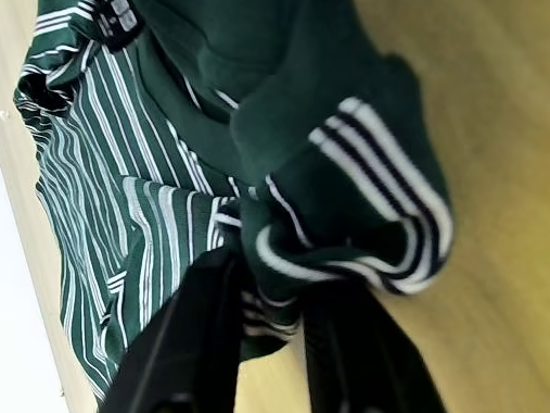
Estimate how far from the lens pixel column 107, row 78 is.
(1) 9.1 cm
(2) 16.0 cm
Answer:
2
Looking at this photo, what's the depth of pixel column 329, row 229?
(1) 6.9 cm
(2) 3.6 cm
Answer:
1
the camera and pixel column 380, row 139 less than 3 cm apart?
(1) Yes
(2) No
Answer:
2
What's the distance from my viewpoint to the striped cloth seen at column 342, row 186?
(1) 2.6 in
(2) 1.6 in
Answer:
1
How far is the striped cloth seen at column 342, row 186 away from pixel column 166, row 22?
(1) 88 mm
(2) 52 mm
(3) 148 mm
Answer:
1
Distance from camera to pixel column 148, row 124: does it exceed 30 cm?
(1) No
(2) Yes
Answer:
1
